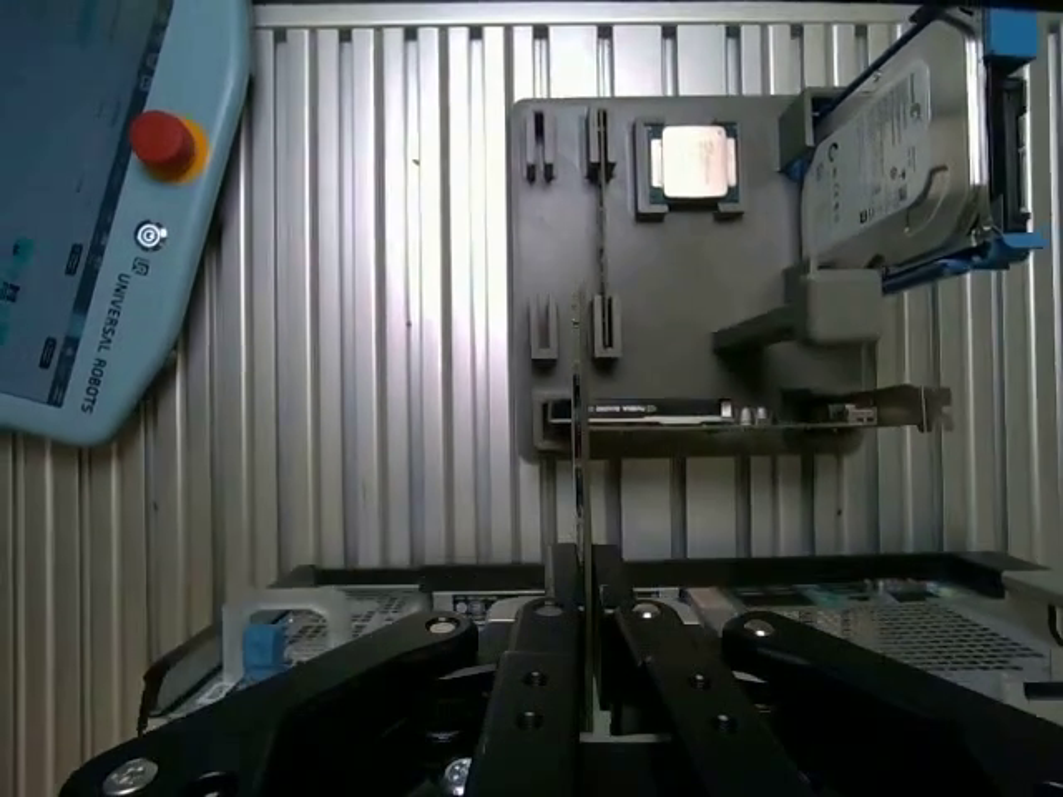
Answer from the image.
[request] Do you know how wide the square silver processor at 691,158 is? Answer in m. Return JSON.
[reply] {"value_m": 0.05}
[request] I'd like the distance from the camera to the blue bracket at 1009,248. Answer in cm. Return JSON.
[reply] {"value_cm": 23}
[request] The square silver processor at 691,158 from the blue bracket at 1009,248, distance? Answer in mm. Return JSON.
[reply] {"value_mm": 186}
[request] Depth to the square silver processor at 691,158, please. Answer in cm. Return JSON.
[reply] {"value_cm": 38}
